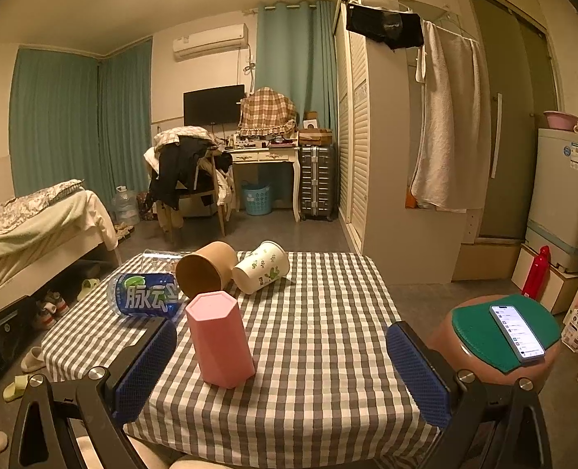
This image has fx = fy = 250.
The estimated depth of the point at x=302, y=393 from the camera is 22.9 centimetres.
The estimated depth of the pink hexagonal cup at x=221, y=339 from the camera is 22.0 centimetres.
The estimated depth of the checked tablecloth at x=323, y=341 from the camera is 30.3 centimetres.
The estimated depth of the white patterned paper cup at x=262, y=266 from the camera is 40.7 centimetres.
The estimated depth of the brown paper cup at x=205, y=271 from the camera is 43.1 centimetres.
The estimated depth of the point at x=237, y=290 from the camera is 42.6 centimetres.
